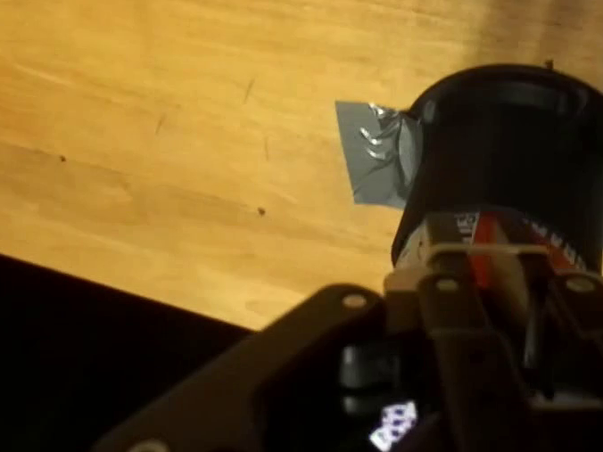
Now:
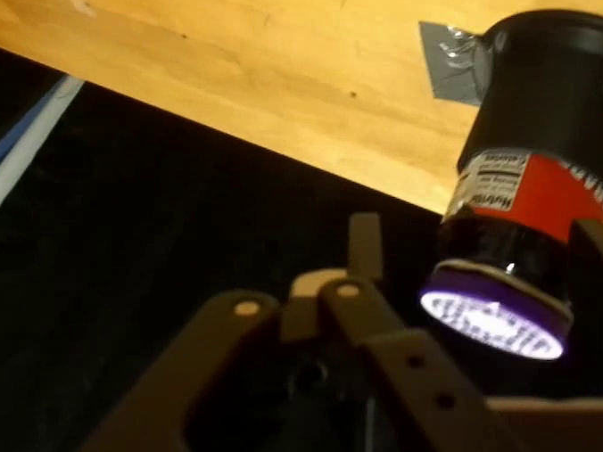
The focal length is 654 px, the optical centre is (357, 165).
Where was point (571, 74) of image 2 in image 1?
[515, 130]
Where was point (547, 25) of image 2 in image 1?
[480, 83]
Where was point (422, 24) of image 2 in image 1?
[339, 105]
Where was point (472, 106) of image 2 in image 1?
[397, 209]
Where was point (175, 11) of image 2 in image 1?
[52, 125]
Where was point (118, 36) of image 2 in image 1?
out of view
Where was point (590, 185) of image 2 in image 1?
[556, 244]
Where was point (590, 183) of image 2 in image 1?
[555, 241]
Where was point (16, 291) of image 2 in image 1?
out of view
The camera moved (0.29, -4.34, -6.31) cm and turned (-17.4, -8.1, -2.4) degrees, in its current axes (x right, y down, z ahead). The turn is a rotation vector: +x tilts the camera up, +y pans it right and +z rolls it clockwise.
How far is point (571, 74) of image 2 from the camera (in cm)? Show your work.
Match in image 1: (515, 130)
Lens distortion: small
With the camera's turn undone = (515, 130) rotated by (17.4, 8.1, 2.4) degrees = (638, -76)
Disparity in y = -76 − 74 = -150 px
Pixels from centre = -76 − 165 = -241 px
Depth = (focal length × move down − pixels from centre × move ahead) ÷ disparity = (654 × (-4.34) − (-241) × (-6.31)) ÷ (-150) = (-2838.36 − 1520.71) ÷ (-150) = -4359.07 ÷ (-150) = 29.1 cm
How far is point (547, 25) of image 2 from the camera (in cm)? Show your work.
Match in image 1: (480, 83)
Lens distortion: small
With the camera's turn undone = (480, 83) rotated by (17.4, 8.1, 2.4) degrees = (604, -134)
Disparity in y = -134 − 25 = -159 px
Pixels from centre = -134 − 165 = -299 px
Depth = (focal length × move down − pixels from centre × move ahead) ÷ disparity = (654 × (-4.34) − (-299) × (-6.31)) ÷ (-159) = (-2838.36 − 1886.69) ÷ (-159) = -4725.05 ÷ (-159) = 29.7 cm
